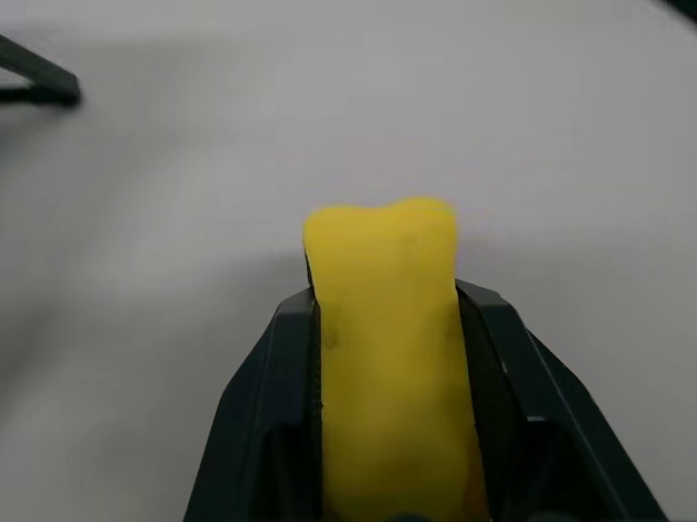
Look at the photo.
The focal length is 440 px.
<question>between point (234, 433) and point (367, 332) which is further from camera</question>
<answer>Point (367, 332)</answer>
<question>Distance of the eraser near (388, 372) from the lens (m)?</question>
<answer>About 0.082 meters</answer>
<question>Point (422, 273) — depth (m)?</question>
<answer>About 0.093 meters</answer>
